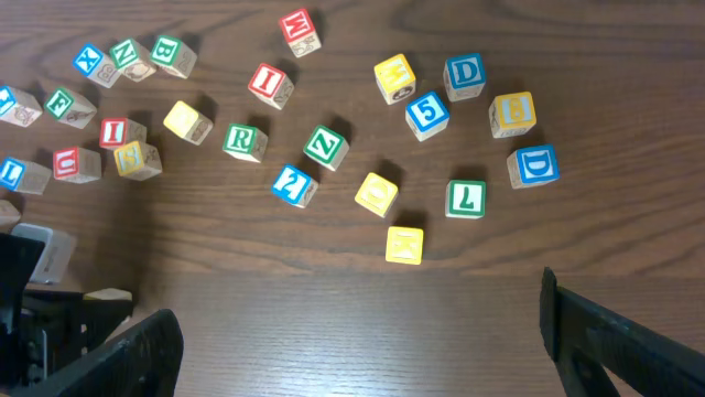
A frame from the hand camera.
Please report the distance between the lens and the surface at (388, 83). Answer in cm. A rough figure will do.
33 cm

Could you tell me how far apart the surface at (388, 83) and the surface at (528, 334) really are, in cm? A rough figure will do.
26 cm

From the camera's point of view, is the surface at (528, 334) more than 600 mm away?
No

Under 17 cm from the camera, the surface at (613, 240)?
No

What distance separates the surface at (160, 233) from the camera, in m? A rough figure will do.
0.38 m

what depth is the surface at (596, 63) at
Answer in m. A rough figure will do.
0.33 m

